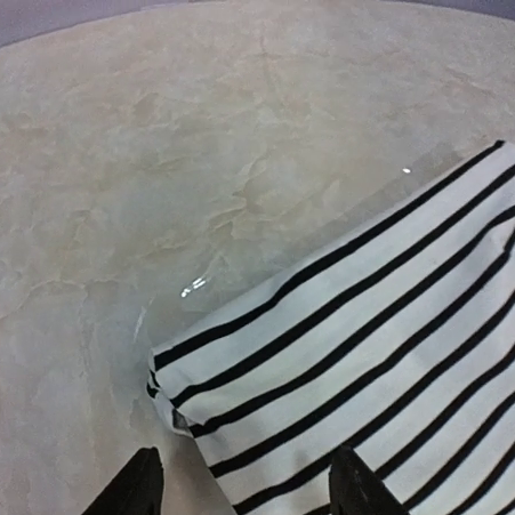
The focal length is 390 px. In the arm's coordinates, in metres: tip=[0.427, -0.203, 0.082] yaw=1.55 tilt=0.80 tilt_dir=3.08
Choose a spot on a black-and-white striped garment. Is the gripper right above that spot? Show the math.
Black-and-white striped garment: pixel (439, 343)
Going straight down, the gripper lands at: (240, 449)
Gap right in the image ≈ 0.092 m
Gap up in the image ≈ 0.042 m
Image right, in the arm's axes = (cos(yaw), sin(yaw)) = (cos(1.55), sin(1.55)) = (0.021, 1.000)
Image up, in the arm's axes = (-sin(yaw), cos(yaw)) = (-1.000, 0.021)
Move = gap right × image right + gap up × image up = 0.092 × (0.021, 1.000) + 0.042 × (-1.000, 0.021) = (-0.040, 0.093) m
New position = tip + move = (0.427, -0.203) + (-0.040, 0.093) = (0.387, -0.110) m
Length of the move = √((-0.040)² + 0.093²) = 0.101 m
Lined up (within 0.02 m)? 0.101 ≥ 0.02, so no
